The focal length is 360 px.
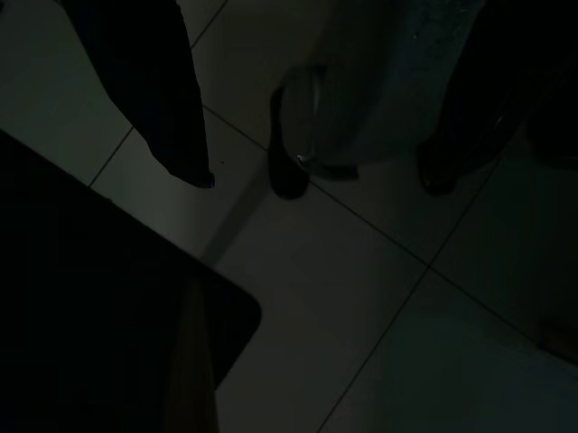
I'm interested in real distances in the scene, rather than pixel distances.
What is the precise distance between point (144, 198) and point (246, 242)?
0.621 ft

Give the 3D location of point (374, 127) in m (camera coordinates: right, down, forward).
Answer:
(0.037, -0.041, 0.157)

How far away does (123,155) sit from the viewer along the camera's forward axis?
0.609 m

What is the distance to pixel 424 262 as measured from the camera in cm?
65.0

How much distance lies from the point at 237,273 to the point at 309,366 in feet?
0.705

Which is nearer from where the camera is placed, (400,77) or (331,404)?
(400,77)

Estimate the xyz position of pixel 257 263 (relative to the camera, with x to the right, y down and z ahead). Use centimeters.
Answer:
(-5.4, 7.3, 63.1)

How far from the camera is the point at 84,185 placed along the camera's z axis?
0.603 m

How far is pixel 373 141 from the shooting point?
169 millimetres

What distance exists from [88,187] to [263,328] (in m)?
0.386

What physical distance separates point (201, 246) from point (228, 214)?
7.3cm

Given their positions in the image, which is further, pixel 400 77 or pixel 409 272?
pixel 409 272

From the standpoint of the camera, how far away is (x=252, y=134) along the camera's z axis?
62.0 cm

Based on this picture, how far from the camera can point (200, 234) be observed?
623 mm

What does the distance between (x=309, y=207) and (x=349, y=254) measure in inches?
4.32

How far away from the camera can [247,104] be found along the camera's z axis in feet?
2.025

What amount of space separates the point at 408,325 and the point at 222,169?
436 millimetres

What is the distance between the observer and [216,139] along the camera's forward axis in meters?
0.617

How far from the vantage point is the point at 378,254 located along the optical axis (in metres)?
0.644

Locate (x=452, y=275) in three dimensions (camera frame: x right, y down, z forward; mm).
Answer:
(298, 98, 654)

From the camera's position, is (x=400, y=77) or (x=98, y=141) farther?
(x=98, y=141)
